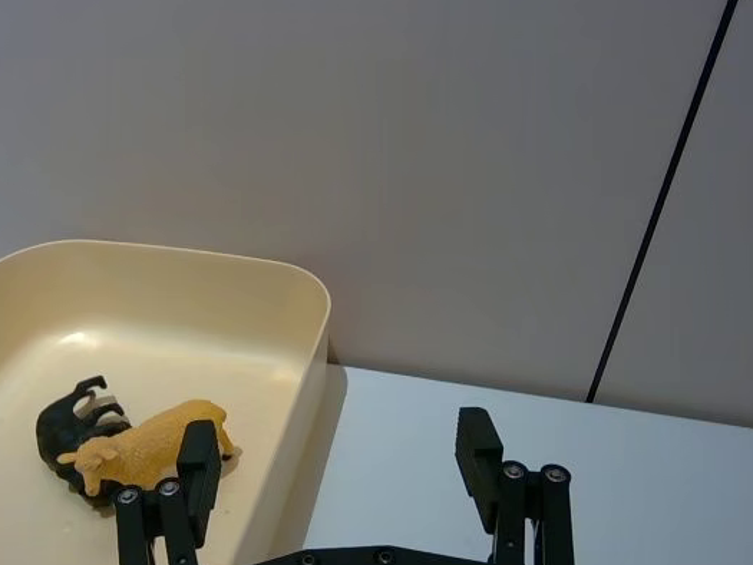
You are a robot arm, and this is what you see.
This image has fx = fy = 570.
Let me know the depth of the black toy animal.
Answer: around 0.343m
